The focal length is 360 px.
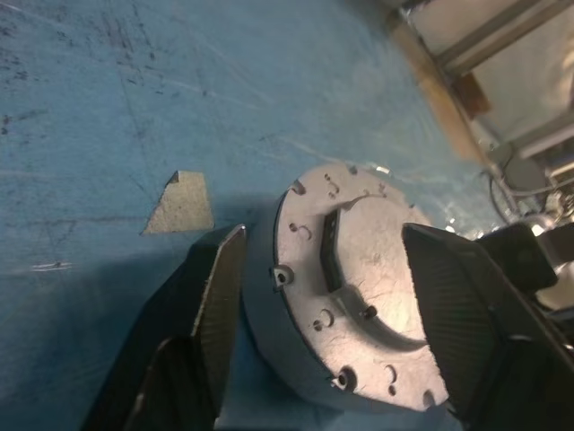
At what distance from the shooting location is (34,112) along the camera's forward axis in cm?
10.4

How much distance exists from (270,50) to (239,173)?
0.405 feet

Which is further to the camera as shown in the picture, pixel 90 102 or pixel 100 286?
pixel 90 102

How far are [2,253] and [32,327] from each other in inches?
0.76

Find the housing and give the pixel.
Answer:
[359, 268]

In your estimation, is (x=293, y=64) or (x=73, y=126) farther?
(x=293, y=64)

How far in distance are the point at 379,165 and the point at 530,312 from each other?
24.9 cm

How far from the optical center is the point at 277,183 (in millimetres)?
181

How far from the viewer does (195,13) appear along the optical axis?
19.2cm

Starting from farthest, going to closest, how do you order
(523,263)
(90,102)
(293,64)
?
(293,64)
(523,263)
(90,102)

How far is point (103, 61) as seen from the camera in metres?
0.132

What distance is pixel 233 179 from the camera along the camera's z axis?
0.517 ft

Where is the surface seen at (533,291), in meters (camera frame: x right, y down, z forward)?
(0.120, 0.037, 0.172)

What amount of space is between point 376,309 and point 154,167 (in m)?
0.092

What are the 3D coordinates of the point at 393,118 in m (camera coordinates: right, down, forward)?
(0.120, -0.111, 0.404)

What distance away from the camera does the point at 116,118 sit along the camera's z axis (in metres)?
0.125

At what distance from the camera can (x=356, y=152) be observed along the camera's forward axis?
0.279 meters

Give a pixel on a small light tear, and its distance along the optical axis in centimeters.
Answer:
(178, 206), 12.9 centimeters

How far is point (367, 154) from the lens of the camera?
29.4 cm
